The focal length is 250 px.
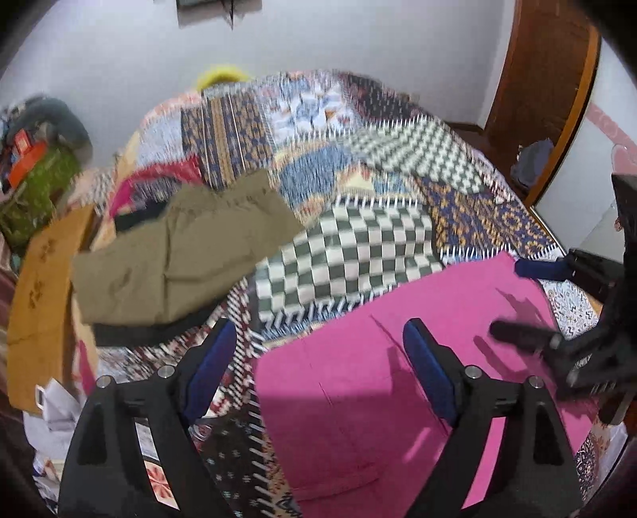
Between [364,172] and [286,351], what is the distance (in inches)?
8.39

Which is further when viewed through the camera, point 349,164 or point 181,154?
point 181,154

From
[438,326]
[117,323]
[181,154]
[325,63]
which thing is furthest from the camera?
[325,63]

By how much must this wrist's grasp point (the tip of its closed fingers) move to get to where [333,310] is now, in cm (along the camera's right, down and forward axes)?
(1.2, 1.4, 8.5)

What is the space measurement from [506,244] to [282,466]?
0.39 m

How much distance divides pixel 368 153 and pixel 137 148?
0.51m

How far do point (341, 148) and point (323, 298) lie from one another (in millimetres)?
233

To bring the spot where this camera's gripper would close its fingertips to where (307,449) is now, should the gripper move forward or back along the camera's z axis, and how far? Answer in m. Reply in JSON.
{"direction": "back", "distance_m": 0.024}

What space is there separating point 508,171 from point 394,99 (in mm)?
1563

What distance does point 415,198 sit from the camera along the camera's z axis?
0.28 metres

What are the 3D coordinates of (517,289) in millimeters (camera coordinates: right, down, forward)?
(211, 35, 197)

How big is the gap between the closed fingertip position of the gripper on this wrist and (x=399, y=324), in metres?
0.07

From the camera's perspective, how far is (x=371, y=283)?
0.767 feet

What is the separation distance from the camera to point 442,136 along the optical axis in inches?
16.00

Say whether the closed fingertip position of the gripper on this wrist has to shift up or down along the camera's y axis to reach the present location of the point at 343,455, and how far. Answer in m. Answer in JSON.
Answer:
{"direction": "down", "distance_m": 0.076}

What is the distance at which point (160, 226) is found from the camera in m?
0.30

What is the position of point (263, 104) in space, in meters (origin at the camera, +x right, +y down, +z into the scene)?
(-0.133, -0.358, 0.487)

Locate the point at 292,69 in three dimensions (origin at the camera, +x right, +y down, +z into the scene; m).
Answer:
(-0.152, -1.019, 1.043)

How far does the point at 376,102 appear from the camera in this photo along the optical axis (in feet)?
1.53

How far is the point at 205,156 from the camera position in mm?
423

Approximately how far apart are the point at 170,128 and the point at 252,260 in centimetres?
42.1

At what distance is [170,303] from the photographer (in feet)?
0.80

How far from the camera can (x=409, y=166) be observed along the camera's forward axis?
0.32 metres

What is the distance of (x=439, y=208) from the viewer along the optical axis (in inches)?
11.16

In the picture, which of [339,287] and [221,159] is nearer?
[339,287]

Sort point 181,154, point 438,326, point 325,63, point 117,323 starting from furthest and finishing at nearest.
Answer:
point 325,63 > point 181,154 > point 117,323 > point 438,326

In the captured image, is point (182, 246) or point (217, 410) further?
point (182, 246)
